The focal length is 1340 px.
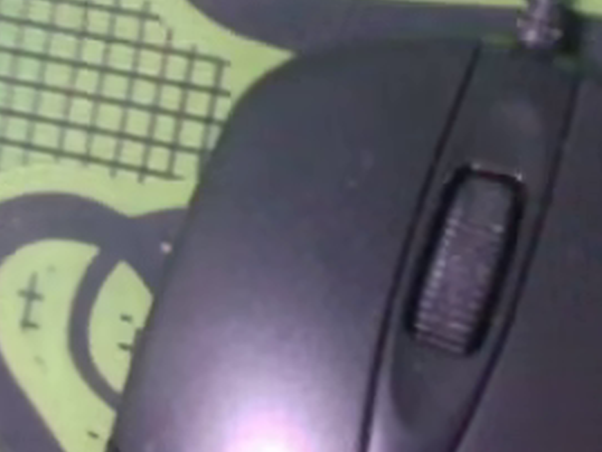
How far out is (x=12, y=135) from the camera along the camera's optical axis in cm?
16.7

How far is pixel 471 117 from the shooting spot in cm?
14.0

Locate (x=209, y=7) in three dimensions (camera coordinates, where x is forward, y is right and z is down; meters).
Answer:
(0.164, -0.011, -0.027)

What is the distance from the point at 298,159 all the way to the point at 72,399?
4.7cm

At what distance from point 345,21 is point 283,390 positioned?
1.98 inches

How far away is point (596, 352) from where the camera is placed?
0.13 meters

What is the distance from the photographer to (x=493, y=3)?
0.16m

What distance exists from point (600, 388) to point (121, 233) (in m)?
0.06

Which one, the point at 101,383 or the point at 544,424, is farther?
the point at 101,383

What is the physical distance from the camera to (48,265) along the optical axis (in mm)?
167

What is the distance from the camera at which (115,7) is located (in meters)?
0.17

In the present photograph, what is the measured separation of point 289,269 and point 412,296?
0.01 m

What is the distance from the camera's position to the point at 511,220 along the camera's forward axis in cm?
13.6

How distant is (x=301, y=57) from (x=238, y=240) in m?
0.03

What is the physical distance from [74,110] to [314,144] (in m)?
0.04

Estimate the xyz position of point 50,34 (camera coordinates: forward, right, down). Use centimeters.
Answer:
(16.6, -3.1, -2.4)

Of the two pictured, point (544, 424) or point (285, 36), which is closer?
point (544, 424)

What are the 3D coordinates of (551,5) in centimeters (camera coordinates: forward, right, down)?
(15.6, 2.9, -2.5)

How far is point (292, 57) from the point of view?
0.533 feet

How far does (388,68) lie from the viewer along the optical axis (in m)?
0.14
